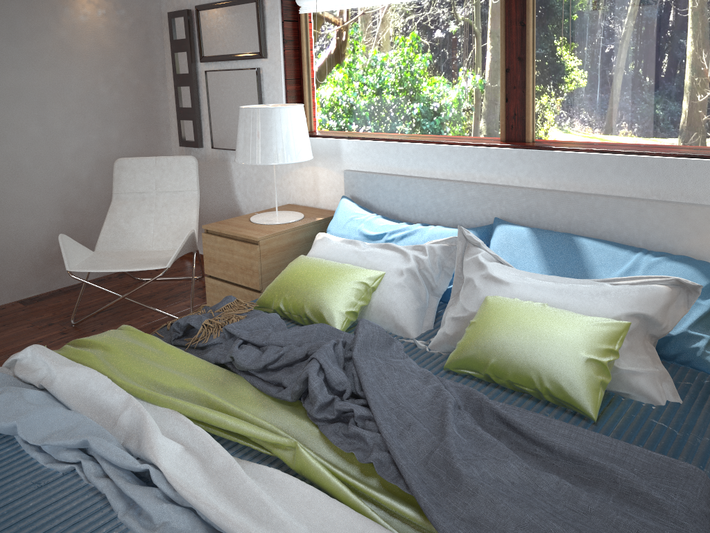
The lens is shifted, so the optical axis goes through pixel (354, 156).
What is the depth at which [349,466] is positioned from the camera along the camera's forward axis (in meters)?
1.37

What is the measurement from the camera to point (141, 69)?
13.3 feet

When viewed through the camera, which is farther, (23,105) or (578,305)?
(23,105)

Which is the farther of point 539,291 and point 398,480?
point 539,291

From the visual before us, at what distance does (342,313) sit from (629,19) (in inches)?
62.0

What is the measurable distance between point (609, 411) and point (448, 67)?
1697mm

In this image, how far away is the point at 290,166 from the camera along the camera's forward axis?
3506 millimetres

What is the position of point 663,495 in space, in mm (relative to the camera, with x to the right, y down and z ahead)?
(591, 650, 1160)

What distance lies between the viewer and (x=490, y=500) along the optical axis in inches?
44.2

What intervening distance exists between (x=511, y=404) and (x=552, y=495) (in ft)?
1.84

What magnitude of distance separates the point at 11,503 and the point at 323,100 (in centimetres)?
244

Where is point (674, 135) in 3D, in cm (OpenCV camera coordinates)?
(122, -8, 230)

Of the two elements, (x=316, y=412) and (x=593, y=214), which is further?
(x=593, y=214)

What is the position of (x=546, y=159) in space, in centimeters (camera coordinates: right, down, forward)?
(79, 1, 250)

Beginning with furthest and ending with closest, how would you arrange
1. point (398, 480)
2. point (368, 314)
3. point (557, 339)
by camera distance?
point (368, 314), point (557, 339), point (398, 480)

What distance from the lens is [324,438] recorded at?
146 centimetres

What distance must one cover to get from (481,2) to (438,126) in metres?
0.62

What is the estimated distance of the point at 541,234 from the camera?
7.76 ft

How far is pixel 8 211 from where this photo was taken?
3484 mm

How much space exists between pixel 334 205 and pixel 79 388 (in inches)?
68.8

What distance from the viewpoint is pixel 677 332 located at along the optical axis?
6.24ft

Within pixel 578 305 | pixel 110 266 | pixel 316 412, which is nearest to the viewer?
pixel 316 412

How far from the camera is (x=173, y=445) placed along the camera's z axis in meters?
1.47
